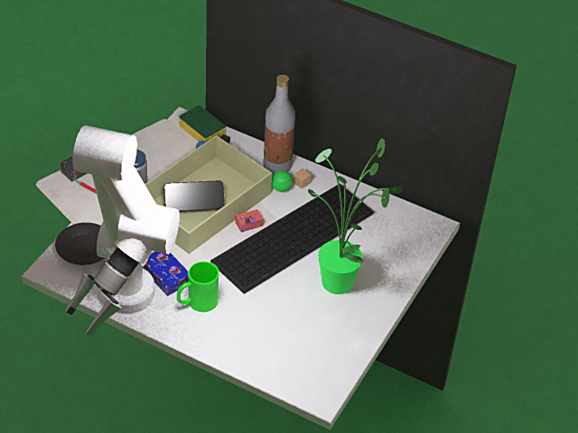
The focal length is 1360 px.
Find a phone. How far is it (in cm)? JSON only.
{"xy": [194, 196], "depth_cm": 345.4}
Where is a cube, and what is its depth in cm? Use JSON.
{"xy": [302, 179], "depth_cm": 354.5}
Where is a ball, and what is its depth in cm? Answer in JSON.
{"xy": [282, 180], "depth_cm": 351.3}
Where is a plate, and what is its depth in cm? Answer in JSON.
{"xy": [79, 244], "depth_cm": 338.5}
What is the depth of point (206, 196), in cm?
345.8
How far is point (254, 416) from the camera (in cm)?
415.9
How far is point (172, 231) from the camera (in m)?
2.887
